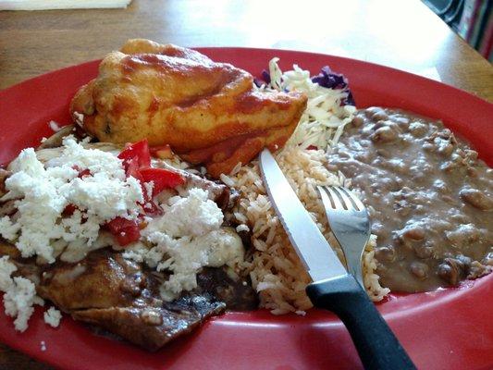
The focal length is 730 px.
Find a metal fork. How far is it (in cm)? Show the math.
Pixel: (348, 225)
Edges: (336, 186), (363, 287)
Apparent span = √((363 − 336)² + (287 − 186)²) = 105 px
Actual span ≈ 6.0 cm
Depth = focal length × actual span / apparent span = 730 × 6.0 / 105 = 41.7 cm
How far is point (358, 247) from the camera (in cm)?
40.0
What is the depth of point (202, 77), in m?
0.463
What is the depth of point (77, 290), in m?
0.359
